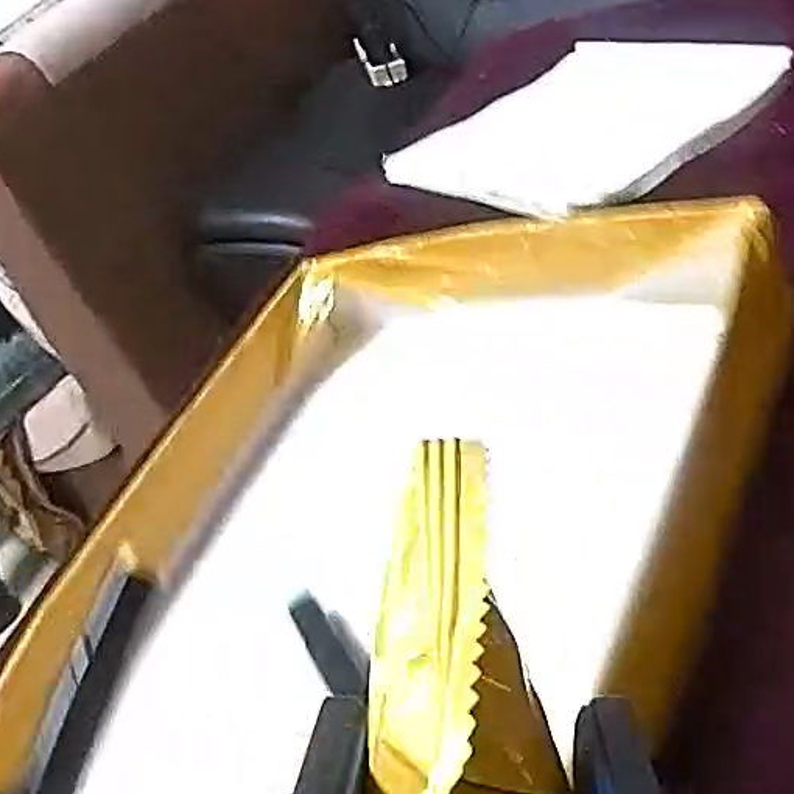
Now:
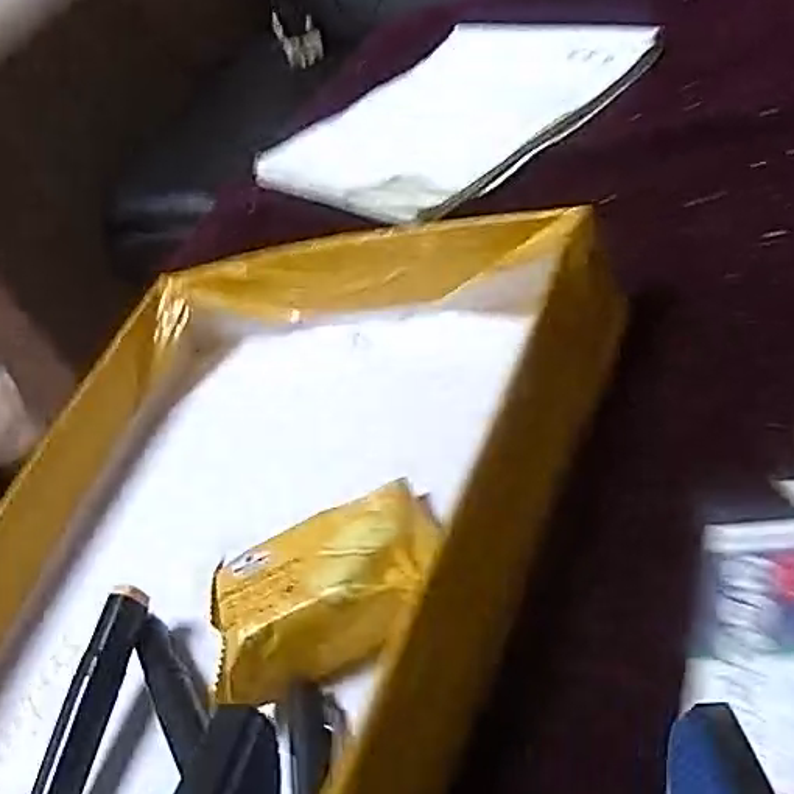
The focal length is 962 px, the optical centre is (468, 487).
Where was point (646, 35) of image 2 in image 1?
[780, 52]
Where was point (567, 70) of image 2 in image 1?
[710, 81]
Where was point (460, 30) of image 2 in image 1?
[580, 45]
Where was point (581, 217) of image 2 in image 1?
[757, 209]
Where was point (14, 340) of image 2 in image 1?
[87, 346]
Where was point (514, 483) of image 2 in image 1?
[717, 453]
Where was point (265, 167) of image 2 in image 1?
[392, 166]
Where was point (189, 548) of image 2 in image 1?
[340, 526]
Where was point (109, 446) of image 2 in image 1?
[248, 424]
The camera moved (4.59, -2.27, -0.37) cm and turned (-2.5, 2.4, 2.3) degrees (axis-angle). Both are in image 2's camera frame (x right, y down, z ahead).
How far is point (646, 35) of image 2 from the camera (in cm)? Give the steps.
Same point in image 1: (780, 52)
Lens distortion: too large to triangulate
Depth by eye ≈ 45.6 cm
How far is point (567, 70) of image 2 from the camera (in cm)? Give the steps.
Same point in image 1: (710, 81)
Lens distortion: too large to triangulate
Depth by eye ≈ 47.2 cm
